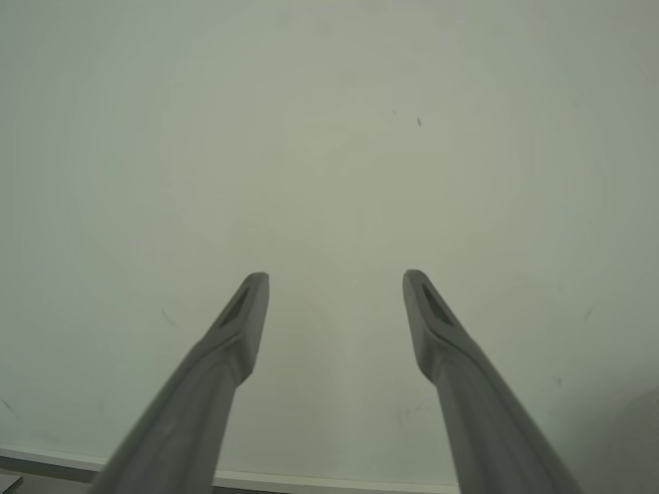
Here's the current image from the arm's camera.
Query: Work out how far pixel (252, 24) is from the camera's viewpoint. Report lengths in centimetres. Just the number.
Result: 38.9
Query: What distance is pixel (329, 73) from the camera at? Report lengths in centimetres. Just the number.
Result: 37.8
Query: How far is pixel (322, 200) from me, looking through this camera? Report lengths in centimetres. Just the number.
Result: 40.8
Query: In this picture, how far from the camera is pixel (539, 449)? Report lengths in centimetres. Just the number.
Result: 5.4
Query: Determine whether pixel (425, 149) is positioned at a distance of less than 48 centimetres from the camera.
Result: yes
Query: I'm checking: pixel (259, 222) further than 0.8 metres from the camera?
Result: no
